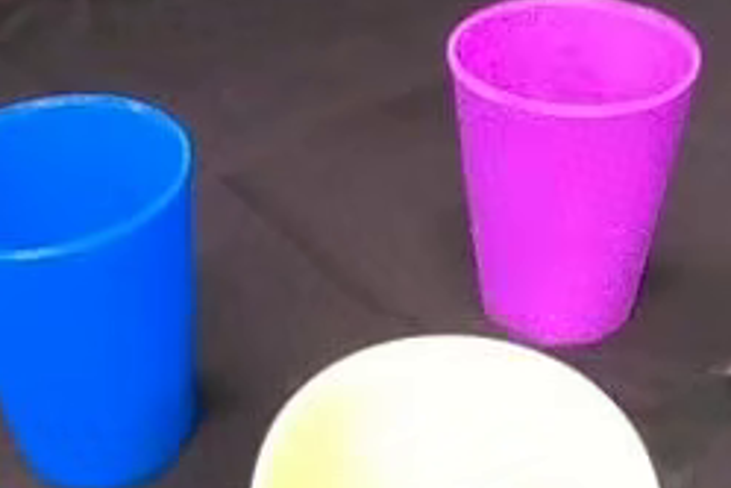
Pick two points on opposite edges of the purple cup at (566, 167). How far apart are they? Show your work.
Physical size ≈ 5.5 cm
Edge pixels: (458, 138), (664, 194)
Size in the image = √((664 - 458)² + (194 - 138)²) = 213 px
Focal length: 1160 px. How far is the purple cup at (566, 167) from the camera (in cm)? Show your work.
Depth = focal length × physical size / size in the image = 1160 × 5.5 / 213 = 30.0 cm
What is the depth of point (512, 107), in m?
0.275
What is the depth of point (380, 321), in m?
0.336
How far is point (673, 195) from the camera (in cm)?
38.4
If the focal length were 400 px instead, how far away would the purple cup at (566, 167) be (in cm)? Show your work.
Depth = focal length × physical size / size in the image = 400 × 5.5 / 213 = 10.3 cm
